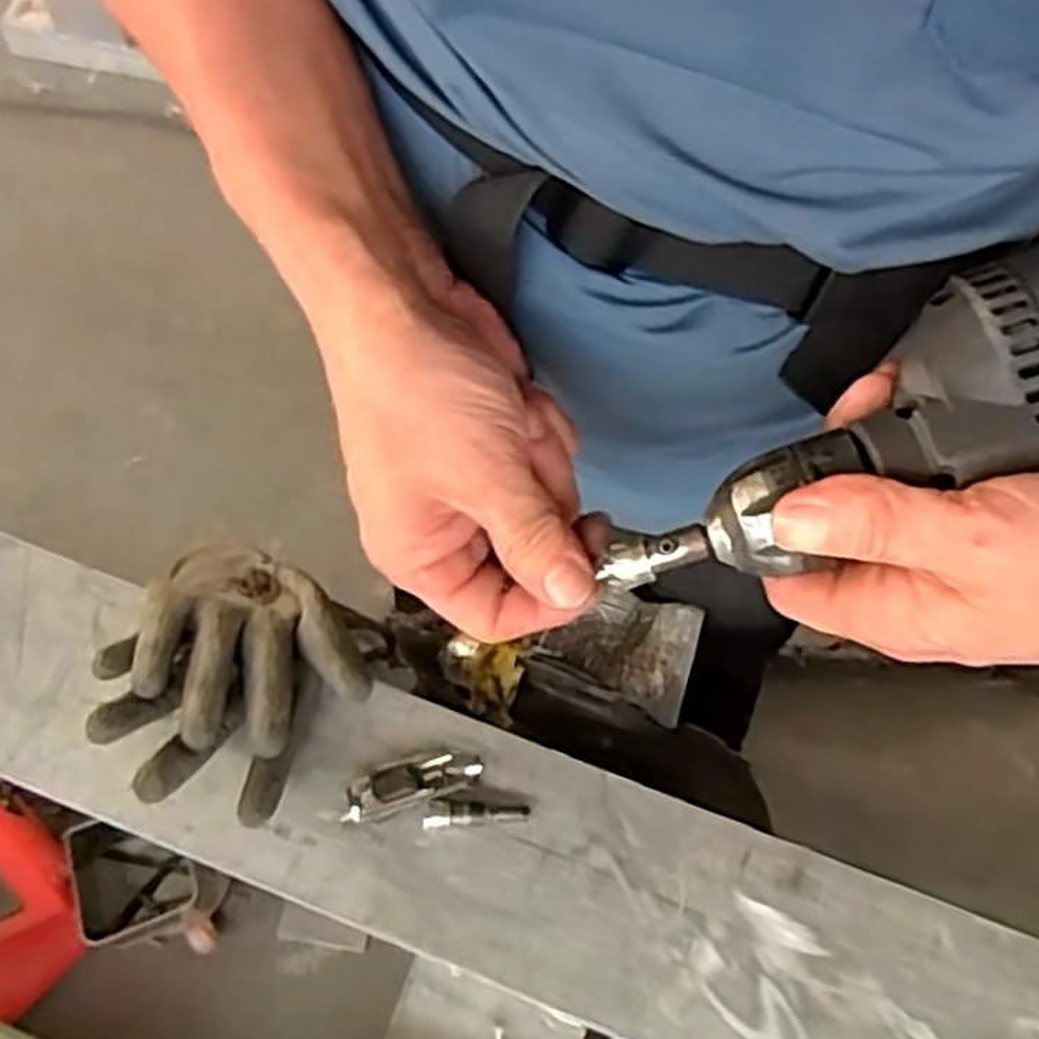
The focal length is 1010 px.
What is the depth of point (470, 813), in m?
0.525
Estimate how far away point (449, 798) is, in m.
0.522
